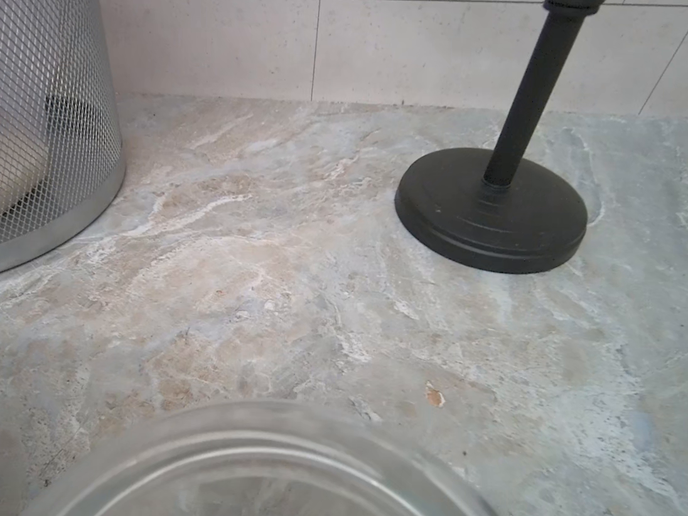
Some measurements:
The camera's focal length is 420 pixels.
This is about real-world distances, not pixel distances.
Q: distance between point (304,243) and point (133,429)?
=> Around 14.7 centimetres, point to point.
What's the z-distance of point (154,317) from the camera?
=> Maybe 21.3 centimetres.
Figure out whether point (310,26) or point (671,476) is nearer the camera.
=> Going with point (671,476).
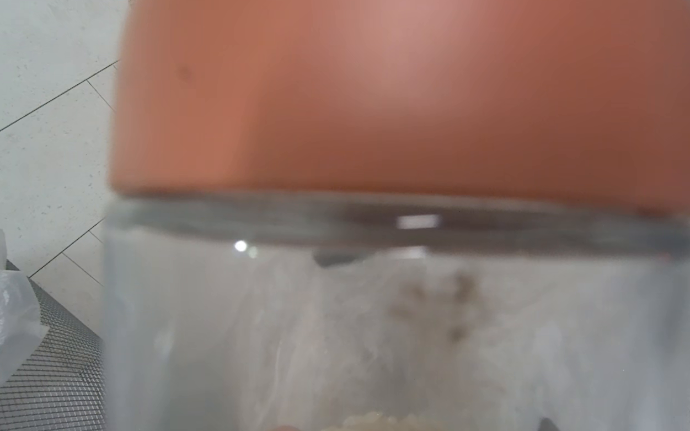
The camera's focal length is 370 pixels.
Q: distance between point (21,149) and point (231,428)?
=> Around 51.4 centimetres, point to point.
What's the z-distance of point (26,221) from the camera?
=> Maybe 48.9 centimetres.
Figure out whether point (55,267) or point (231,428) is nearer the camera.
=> Going with point (231,428).
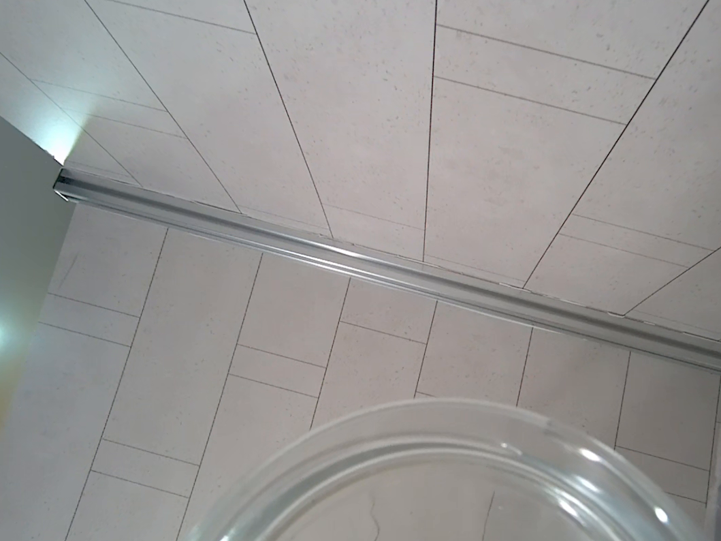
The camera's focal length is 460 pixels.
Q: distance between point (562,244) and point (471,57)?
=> Around 22.6 centimetres, point to point.
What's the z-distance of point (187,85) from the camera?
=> Maybe 42.0 centimetres.
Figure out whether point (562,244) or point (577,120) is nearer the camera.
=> Going with point (577,120).
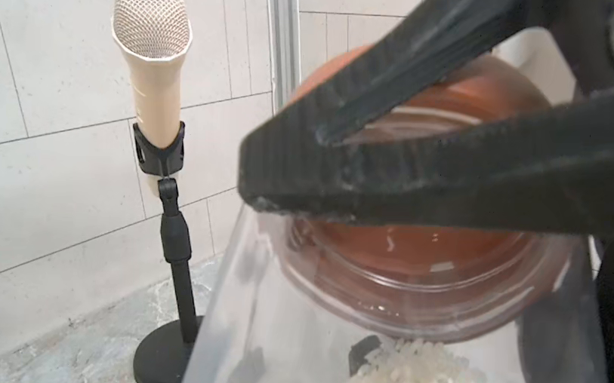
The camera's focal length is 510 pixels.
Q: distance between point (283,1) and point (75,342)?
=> Around 50.5 centimetres, point to point.
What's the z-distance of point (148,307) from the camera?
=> Maybe 59.3 centimetres.
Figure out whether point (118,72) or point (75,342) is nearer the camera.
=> Going with point (75,342).
